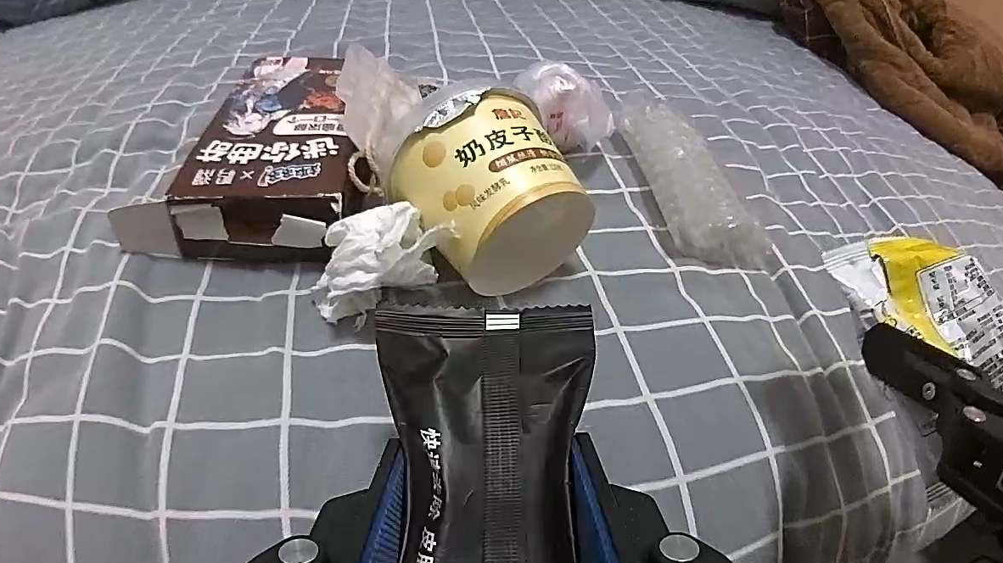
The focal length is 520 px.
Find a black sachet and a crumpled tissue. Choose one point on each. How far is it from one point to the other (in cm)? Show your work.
Black sachet: pixel (491, 454), depth ≈ 11.5 cm
Crumpled tissue: pixel (372, 267), depth ≈ 19.3 cm
Difference across the image ≈ 6.8 cm
Depth difference = 19.3 - 11.5 = 7.8 cm
Straight-line distance = √(difference across the image² + depth difference²) = √(6.8² + 7.8²) = 10.3 cm
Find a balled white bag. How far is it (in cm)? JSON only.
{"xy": [568, 102], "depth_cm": 28.7}
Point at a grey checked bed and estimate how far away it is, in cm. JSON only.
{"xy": [67, 369], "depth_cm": 17.8}
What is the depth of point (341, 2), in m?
0.545
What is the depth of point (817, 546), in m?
0.191
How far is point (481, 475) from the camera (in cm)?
11.2
